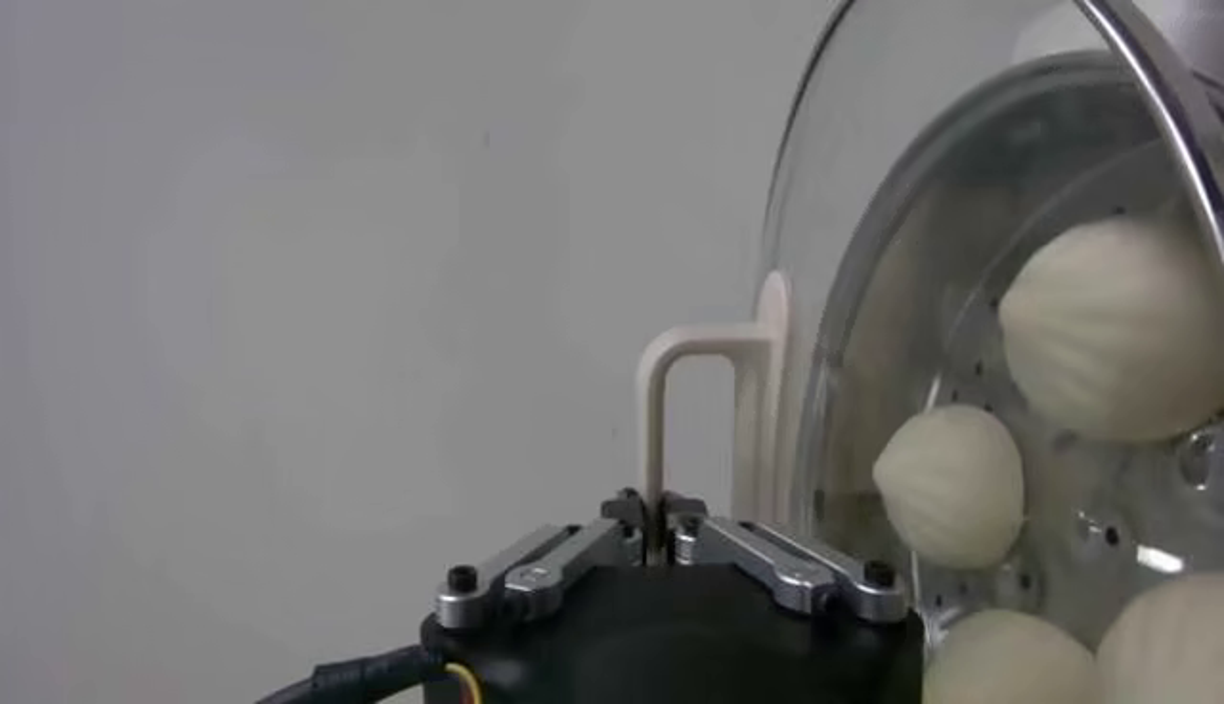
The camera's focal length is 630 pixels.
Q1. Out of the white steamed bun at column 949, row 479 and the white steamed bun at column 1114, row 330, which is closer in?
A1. The white steamed bun at column 1114, row 330

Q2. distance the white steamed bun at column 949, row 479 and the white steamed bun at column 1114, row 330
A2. 10.7 cm

